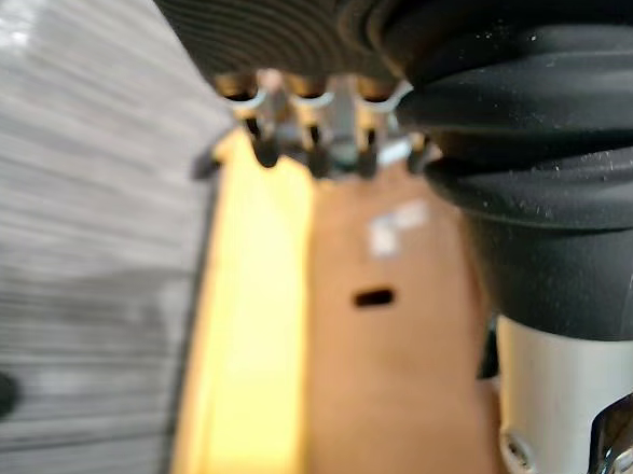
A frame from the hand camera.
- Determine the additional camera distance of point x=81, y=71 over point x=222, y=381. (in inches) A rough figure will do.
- About 6in further away.
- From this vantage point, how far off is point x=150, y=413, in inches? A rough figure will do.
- It's about 20in away.
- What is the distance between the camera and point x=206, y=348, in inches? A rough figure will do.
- Somewhere near 17in.
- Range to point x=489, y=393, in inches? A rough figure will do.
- About 12in.
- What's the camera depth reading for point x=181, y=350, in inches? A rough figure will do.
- Looks like 22in.
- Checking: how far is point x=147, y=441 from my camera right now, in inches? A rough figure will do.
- Approximately 20in.
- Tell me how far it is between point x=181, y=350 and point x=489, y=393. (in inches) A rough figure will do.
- Around 19in, point to point.
